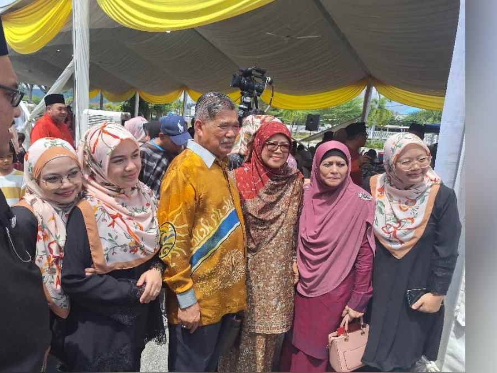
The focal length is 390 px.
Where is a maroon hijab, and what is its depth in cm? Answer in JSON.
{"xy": [331, 227], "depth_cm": 151.7}
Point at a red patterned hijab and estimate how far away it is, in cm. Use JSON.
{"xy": [267, 190], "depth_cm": 157.1}
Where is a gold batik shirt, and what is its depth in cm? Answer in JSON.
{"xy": [201, 236], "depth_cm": 139.8}
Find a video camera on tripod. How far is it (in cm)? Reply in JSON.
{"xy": [250, 88], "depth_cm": 254.5}
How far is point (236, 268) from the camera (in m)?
1.47
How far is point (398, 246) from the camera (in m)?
1.50
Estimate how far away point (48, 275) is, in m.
1.21
